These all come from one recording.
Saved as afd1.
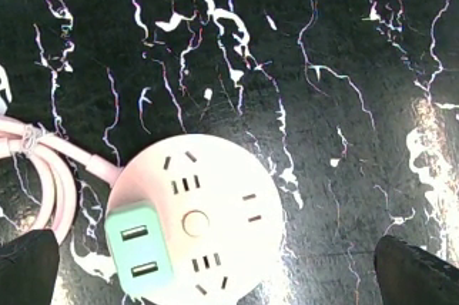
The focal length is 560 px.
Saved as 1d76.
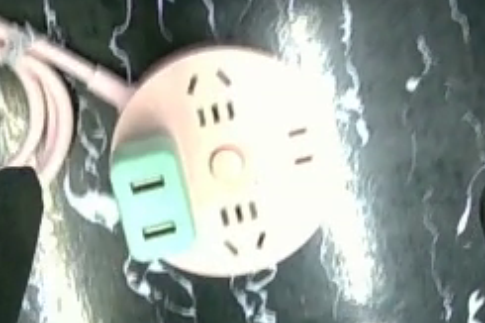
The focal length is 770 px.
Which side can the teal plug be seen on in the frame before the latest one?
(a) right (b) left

b

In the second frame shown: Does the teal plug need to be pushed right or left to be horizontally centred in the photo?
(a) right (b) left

a

